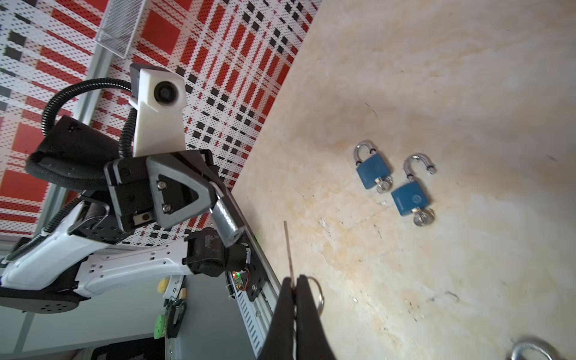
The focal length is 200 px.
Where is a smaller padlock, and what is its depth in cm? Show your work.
Position in the image: (373, 170)
Endpoints: (358, 174), (384, 161)
Size in the image = sqrt((384 - 358)**2 + (174 - 161)**2) = 29 px
Physical size ~ 4.4 cm
Distance = focal length * physical size / size in the image = 200 * 4.4 / 29 = 30.3 cm
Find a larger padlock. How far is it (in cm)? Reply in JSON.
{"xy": [409, 196], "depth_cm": 27.4}
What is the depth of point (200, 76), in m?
0.60
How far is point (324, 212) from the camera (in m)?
0.39
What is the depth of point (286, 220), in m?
0.46
